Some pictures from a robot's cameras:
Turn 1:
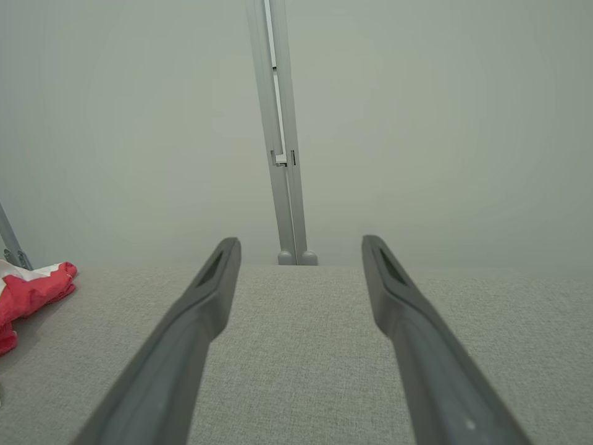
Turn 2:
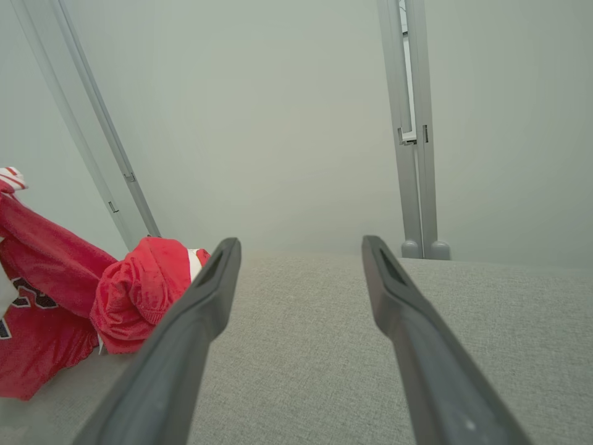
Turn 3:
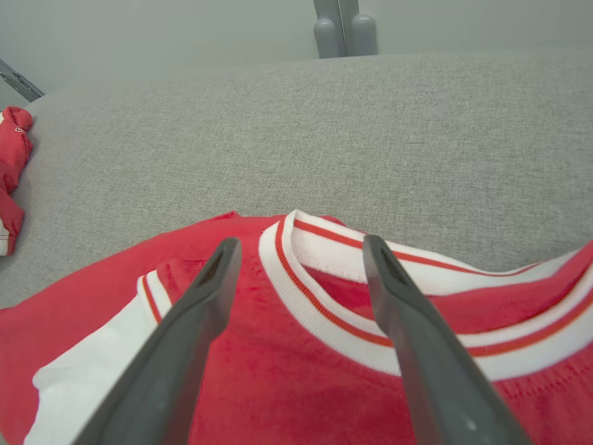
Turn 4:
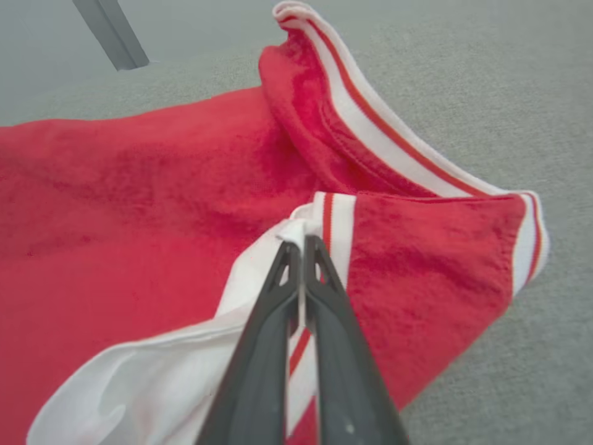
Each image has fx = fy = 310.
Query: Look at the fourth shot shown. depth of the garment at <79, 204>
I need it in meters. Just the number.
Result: 0.160
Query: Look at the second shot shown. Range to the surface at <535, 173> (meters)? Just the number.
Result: 0.548
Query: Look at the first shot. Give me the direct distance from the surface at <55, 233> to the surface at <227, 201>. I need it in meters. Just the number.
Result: 0.657
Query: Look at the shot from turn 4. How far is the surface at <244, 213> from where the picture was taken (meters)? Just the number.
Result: 0.148
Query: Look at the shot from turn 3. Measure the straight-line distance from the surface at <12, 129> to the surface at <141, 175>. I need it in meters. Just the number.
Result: 0.216
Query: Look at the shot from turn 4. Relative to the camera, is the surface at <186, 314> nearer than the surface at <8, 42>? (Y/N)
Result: Y
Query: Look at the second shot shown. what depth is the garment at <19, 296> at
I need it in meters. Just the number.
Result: 0.315
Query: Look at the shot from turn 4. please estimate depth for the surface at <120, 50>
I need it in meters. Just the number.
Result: 0.568
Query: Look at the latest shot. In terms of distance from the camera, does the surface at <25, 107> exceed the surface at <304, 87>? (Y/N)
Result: Y
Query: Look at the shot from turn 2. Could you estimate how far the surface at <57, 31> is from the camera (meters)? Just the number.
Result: 0.874
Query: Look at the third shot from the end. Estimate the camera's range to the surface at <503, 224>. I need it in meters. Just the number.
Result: 0.611
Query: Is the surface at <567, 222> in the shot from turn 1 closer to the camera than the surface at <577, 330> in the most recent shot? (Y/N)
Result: N
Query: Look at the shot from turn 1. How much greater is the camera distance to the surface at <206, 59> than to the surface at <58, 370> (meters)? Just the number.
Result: 0.359
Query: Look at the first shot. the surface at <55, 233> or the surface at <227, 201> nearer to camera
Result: surface at <227, 201>
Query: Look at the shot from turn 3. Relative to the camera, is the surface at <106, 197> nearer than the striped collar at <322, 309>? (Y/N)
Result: N
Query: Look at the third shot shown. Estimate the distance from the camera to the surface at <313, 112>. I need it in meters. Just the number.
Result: 0.237
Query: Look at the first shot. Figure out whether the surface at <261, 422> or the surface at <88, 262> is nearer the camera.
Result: surface at <261, 422>
